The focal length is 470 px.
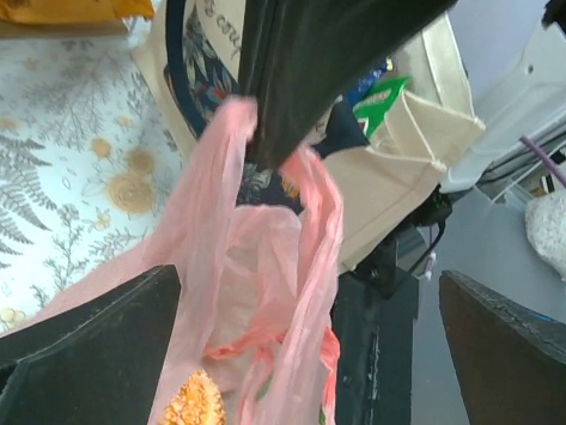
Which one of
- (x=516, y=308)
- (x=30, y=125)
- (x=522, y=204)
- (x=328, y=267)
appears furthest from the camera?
(x=522, y=204)

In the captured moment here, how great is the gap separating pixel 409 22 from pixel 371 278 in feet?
1.528

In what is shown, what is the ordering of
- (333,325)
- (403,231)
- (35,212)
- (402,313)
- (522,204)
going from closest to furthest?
1. (35,212)
2. (333,325)
3. (402,313)
4. (403,231)
5. (522,204)

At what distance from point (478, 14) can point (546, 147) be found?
25.0 cm

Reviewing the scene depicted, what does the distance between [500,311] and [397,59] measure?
0.427m

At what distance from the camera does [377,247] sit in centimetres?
60.2

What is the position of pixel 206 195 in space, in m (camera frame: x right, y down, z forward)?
(-0.020, -0.004, 0.125)

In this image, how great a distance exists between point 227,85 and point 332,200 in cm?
29.4

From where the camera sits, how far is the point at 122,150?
0.484 metres

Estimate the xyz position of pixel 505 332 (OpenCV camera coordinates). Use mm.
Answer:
(47, 25, 96)

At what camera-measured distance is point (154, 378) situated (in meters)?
0.131

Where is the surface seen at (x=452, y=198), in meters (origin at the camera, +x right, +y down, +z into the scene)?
(0.199, -0.017, 0.539)

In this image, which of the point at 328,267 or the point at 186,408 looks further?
the point at 186,408

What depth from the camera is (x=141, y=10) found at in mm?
511

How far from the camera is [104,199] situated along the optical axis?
0.447 m

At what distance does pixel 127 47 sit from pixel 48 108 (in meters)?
0.138

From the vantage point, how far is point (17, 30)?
48.1 cm

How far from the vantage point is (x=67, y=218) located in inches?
16.47

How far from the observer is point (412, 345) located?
56.3 centimetres

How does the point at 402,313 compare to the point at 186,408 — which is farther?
the point at 402,313

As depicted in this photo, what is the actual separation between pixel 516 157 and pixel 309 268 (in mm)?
774

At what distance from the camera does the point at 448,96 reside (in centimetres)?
40.1

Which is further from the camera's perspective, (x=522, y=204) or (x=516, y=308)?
(x=522, y=204)
